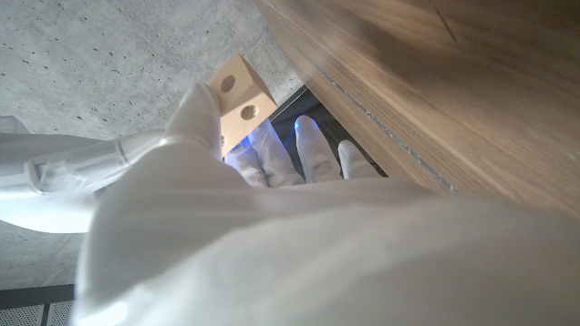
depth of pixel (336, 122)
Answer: Approximately 644 millimeters
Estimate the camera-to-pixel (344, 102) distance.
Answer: Approximately 415 millimeters
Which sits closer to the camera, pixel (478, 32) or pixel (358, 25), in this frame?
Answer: Pixel (478, 32)
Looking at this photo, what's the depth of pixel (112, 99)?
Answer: Approximately 594 millimeters
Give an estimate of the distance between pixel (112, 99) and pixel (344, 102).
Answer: Approximately 659 millimeters
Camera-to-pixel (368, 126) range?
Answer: Approximately 373 millimeters
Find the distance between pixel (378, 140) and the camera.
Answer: Approximately 382 millimeters
